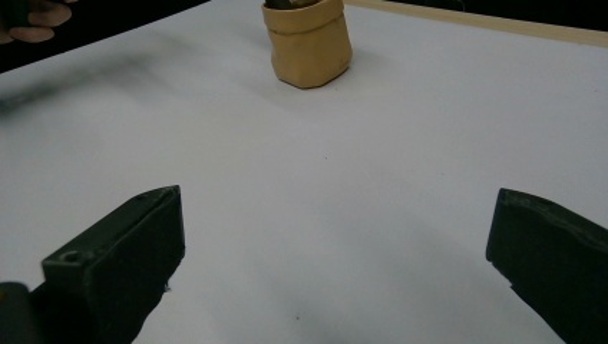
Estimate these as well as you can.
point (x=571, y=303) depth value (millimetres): 65
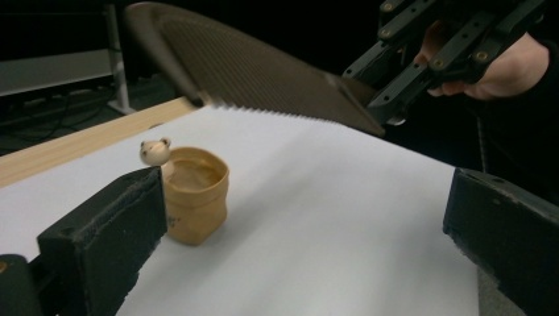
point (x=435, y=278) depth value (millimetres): 317
